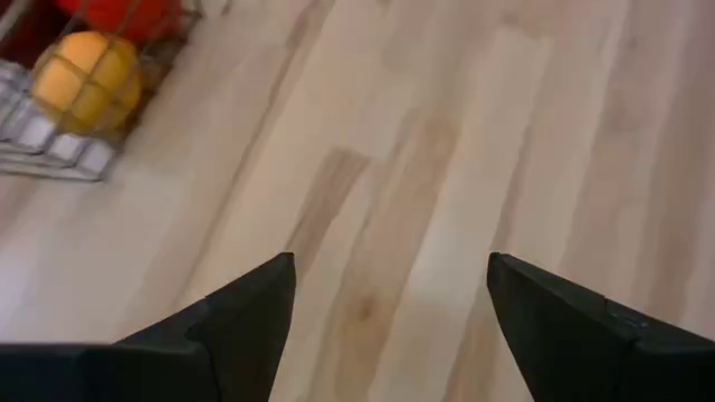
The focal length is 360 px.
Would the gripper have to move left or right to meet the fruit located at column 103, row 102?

left

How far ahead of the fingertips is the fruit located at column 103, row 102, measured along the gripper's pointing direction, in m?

0.154

